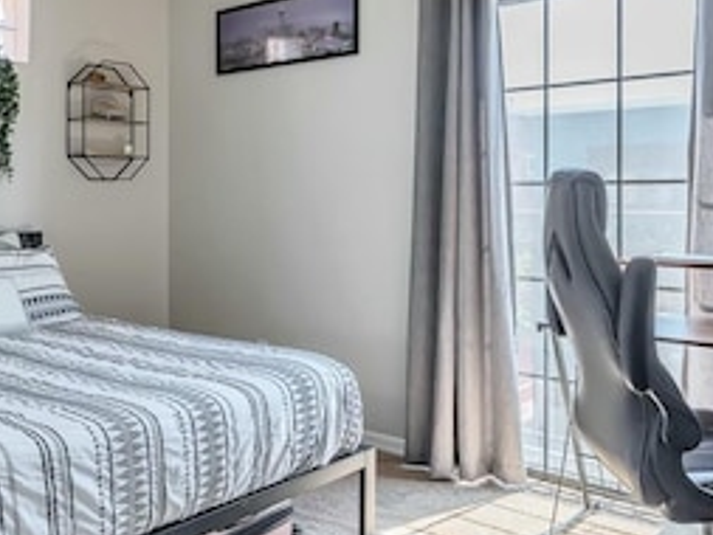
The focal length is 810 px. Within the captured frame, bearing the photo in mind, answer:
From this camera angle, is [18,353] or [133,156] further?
[133,156]

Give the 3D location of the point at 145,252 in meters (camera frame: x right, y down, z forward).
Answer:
(-1.20, -0.10, 4.50)

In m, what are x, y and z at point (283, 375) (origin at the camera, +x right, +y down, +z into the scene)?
(-0.23, 0.32, 2.45)

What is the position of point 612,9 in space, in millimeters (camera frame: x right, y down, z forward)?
(991, -1011, 3147)

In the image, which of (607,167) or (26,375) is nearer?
(26,375)

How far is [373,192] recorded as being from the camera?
3.72 m

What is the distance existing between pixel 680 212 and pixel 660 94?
17.6 inches

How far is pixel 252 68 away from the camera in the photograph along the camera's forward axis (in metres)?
4.11

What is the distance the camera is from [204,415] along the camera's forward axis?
84.1 inches

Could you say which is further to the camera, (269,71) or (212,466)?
(269,71)

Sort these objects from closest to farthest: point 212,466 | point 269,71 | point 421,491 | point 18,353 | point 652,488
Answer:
point 652,488 < point 212,466 < point 18,353 < point 421,491 < point 269,71

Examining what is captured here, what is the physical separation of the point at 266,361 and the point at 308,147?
1627mm

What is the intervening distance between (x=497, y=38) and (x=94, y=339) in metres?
1.96

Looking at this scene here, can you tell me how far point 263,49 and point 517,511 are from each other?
8.12 feet

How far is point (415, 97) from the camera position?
3521 mm

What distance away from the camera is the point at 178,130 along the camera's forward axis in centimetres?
451

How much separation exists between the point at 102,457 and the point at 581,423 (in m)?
1.17

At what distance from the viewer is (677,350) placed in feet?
9.75

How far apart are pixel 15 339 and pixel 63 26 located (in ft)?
6.03

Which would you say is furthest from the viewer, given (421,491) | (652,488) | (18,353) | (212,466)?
(421,491)

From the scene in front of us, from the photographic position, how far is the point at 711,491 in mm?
1778

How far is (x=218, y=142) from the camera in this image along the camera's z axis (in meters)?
4.31

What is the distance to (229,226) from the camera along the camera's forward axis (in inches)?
169
